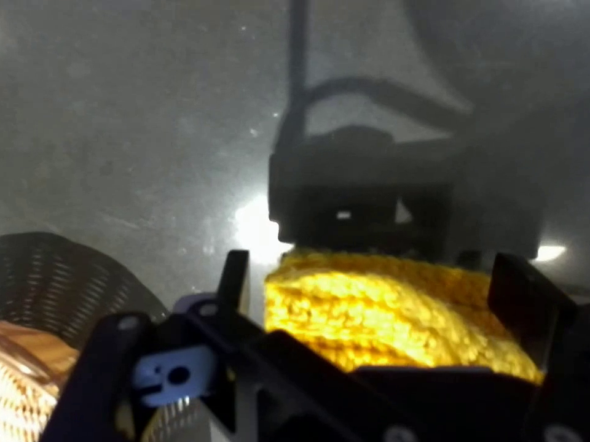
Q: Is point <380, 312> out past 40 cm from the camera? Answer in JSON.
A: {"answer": false}
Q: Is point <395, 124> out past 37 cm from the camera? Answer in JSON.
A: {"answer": false}
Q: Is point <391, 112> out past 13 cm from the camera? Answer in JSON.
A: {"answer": true}
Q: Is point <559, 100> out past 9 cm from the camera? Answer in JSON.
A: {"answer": true}
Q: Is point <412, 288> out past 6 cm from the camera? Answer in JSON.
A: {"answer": true}
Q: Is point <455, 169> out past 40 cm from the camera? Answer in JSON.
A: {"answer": false}
